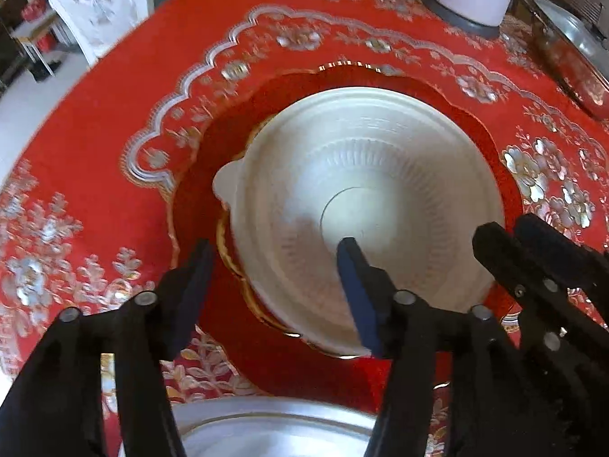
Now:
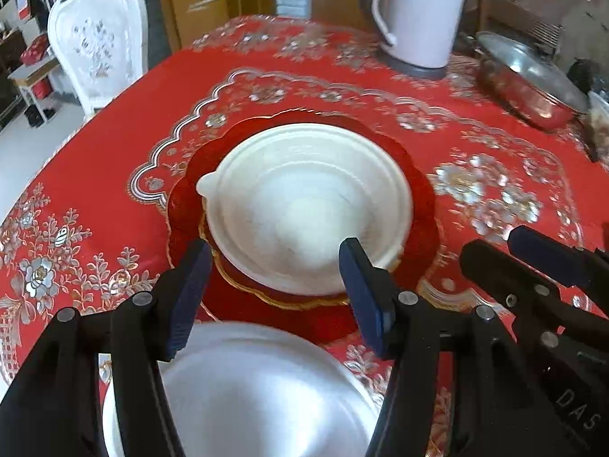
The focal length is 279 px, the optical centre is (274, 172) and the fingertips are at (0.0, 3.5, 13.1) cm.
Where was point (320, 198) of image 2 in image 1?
[379, 190]
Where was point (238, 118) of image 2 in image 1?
[264, 68]
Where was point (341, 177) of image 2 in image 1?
[410, 163]
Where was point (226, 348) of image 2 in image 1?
[241, 427]
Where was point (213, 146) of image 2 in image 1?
[234, 107]
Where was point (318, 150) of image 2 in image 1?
[382, 124]
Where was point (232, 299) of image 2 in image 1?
[259, 344]
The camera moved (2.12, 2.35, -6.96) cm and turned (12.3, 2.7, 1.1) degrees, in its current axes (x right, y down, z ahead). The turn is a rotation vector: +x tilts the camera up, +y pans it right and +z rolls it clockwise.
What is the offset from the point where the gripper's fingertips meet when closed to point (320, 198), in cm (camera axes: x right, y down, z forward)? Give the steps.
Same point in image 1: (379, 190)
Lens distortion: small
With the camera's turn undone = (379, 190) rotated by (-12.3, -2.7, -1.1) degrees = (369, 249)
Shift in y = 249 - 198 = 51 px
Pixels from centre = 249 - 172 = 77 px
Depth = (focal length * move down - pixels from centre * move ahead) / shift = (279 * 2.35 - 77 * (-6.96)) / 51 = (655.65 - (-535.92)) / 51 = 1191.57 / 51 = 23.4 cm
Right of the camera = (x - centre x) * depth / focal length = (320 - 274) * 23.4 / 279 = 3.9 cm
Down from the camera = (y - centre y) * depth / focal length = (198 - 172) * 23.4 / 279 = 2.2 cm
From the fingertips = (right, down, depth) - fingertips = (3.9, 2.2, 23.4) - (0.0, 3.5, 13.1) = (3.9, -1.3, 10.3) cm
Between the fingers? no
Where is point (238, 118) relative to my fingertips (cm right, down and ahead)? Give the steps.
Same point in image 1: (264, 68)
Lens distortion: too large to triangulate
Depth ~ 33.8 cm
Right of the camera ~ -4.5 cm
Down from the camera ~ -6.6 cm
From the fingertips = (right, down, depth) - fingertips = (-4.5, -6.6, 33.8) - (0.0, 3.5, 13.1) = (-4.5, -10.1, 20.7) cm
Between the fingers? no
